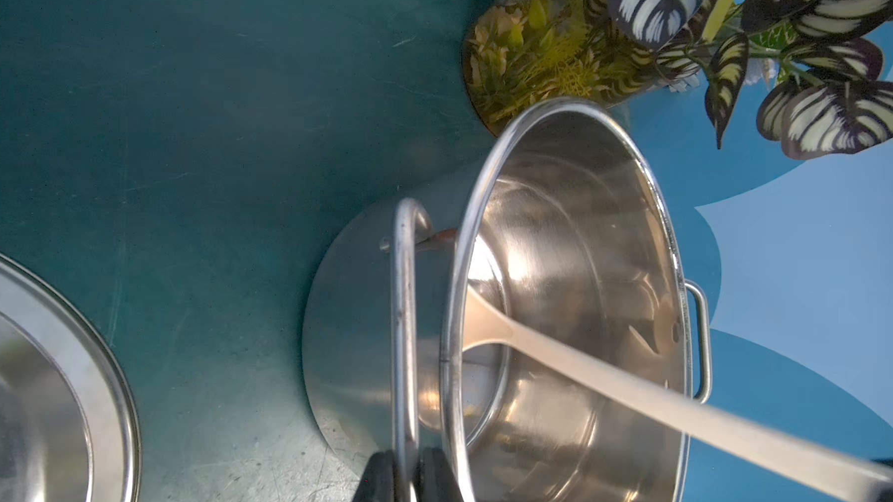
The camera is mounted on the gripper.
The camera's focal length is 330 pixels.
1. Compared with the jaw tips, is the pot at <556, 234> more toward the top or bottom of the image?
top
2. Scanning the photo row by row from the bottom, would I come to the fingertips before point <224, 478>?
no
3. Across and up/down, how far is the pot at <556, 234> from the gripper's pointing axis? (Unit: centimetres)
right: 13.0 centimetres, down: 3.2 centimetres
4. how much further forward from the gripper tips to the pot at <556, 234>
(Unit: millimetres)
211 millimetres
